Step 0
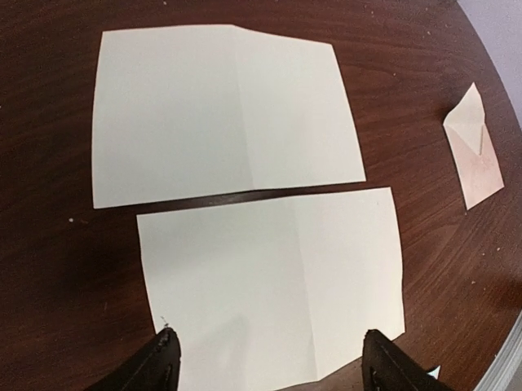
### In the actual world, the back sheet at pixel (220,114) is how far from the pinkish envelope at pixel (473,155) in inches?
I get 13.7 in.

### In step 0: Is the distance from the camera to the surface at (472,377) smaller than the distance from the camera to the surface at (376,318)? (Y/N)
N

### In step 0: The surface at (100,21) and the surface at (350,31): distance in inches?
Roughly 9.8 in.

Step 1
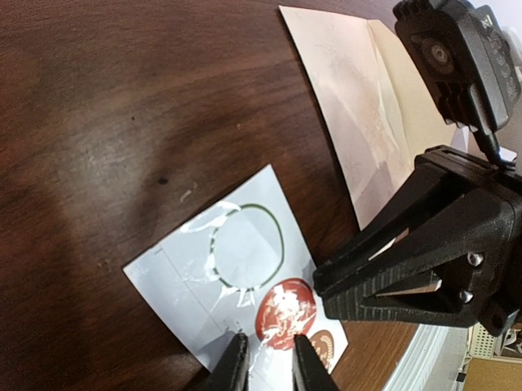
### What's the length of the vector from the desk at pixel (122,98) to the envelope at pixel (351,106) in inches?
The distance is about 4.9 in.

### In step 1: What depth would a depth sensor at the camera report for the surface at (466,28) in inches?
Roughly 2.2 in.

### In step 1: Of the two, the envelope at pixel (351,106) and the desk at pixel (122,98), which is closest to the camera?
The desk, I think.

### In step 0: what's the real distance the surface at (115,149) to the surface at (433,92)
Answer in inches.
About 14.3 in, straight-line.

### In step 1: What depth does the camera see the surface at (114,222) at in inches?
It's roughly 2.7 in from the lens.

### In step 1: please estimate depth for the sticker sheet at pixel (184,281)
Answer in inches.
3.2 in or so.

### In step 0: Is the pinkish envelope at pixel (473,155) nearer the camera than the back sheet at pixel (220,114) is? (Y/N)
N

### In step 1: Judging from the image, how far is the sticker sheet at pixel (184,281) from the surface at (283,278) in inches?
Looks like 1.7 in.

